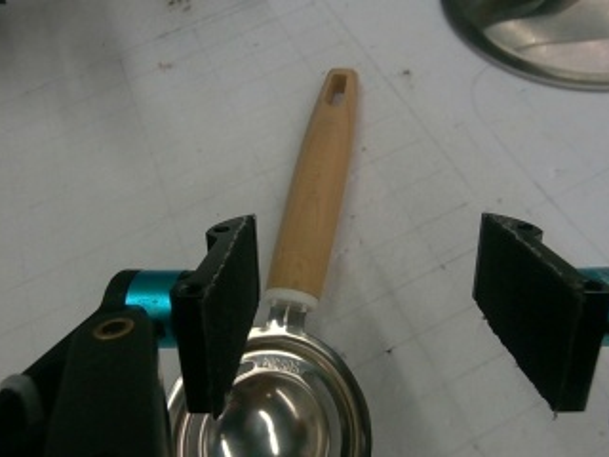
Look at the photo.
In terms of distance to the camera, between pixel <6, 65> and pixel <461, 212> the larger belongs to pixel <6, 65>.
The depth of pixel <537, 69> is 20 cm.
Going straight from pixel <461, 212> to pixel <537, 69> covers 9 cm.
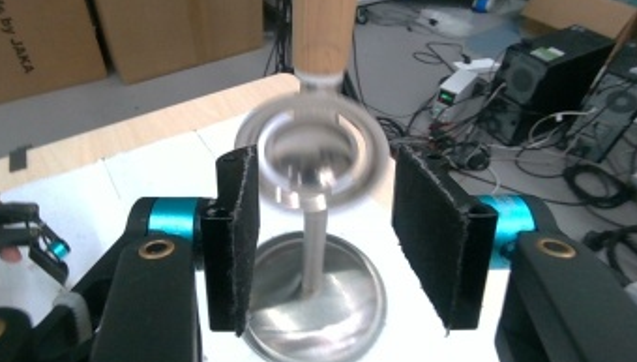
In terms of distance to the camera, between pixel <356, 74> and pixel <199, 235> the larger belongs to pixel <356, 74>.
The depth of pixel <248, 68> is 201 cm.
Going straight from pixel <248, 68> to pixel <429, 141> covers 97 cm.
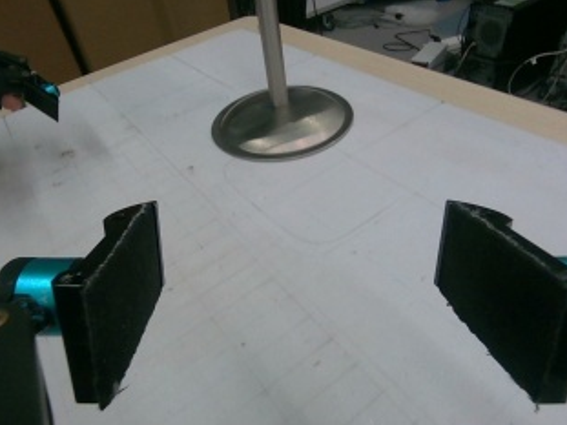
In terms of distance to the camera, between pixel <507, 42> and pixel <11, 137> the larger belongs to pixel <507, 42>.
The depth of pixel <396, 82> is 47 cm.
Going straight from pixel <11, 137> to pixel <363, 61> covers 46 cm.
